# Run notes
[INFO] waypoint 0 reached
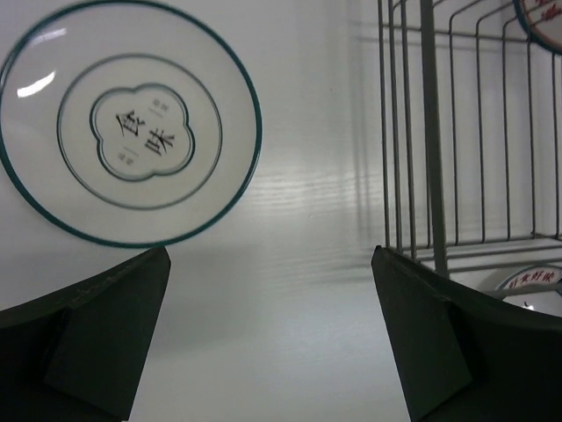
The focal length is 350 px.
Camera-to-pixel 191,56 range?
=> Roughly 10.6 inches
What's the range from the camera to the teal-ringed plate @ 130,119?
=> Roughly 10.2 inches
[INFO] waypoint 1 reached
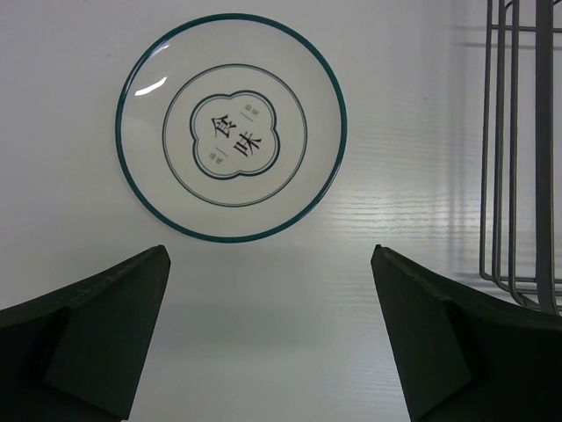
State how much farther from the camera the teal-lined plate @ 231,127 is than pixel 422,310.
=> Roughly 7.2 inches
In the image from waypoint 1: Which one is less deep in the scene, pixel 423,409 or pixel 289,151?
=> Pixel 423,409
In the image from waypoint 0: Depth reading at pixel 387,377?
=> Roughly 12.4 inches
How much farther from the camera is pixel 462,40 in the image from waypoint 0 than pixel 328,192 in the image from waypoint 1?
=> 2.1 inches
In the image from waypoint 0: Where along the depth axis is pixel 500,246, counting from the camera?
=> Roughly 13.7 inches
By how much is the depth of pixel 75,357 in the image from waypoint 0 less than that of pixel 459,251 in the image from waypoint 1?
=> 7.5 inches
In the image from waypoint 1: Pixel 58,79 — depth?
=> Roughly 11.3 inches
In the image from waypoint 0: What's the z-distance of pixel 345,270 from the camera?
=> Roughly 12.0 inches
